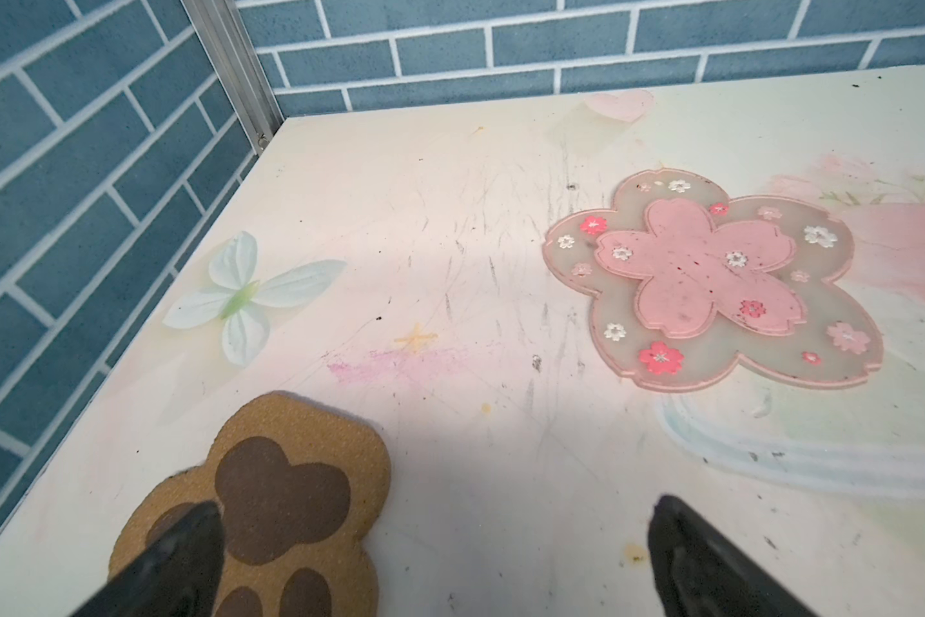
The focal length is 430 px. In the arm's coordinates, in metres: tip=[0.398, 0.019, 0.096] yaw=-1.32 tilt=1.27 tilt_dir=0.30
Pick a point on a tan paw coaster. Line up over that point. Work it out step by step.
Tan paw coaster: at (292, 473)
Going straight down, the gripper lands at: (470, 589)
Offset right in the image ≈ -0.077 m
Offset up in the image ≈ 0.041 m
Image right, in the arm's axes = (cos(yaw), sin(yaw)) = (cos(-1.32), sin(-1.32)) = (0.248, -0.969)
Image up, in the arm's axes = (-sin(yaw), cos(yaw)) = (0.969, 0.248)
Move = offset right * image right + offset up * image up = -0.077 * (0.248, -0.969) + 0.041 * (0.969, 0.248) = (0.021, 0.085) m
Goal = tip + move = (0.398, 0.019) + (0.021, 0.085) = (0.419, 0.104) m
Distance to move = sqrt(0.021^2 + 0.085^2) = 0.088 m
Lined up to begin with (within 0.02 m)? 0.088 >= 0.02, so no
